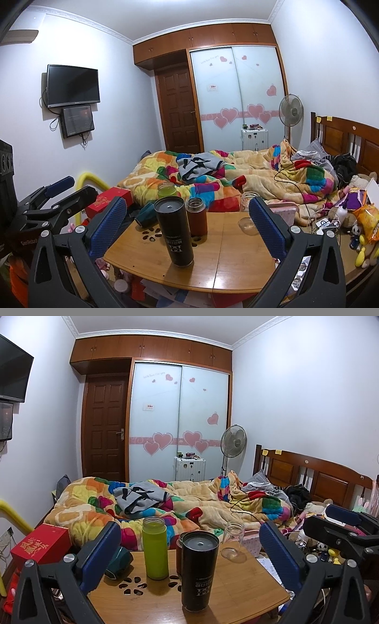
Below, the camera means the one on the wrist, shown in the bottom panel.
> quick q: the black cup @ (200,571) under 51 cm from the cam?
Yes.
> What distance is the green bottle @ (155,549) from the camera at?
~36.7 cm.
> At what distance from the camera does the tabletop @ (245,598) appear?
~31.6 cm.
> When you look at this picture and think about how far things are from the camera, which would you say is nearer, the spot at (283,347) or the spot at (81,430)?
The spot at (283,347).
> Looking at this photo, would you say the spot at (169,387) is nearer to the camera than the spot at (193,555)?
No.
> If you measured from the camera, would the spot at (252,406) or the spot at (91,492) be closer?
The spot at (91,492).
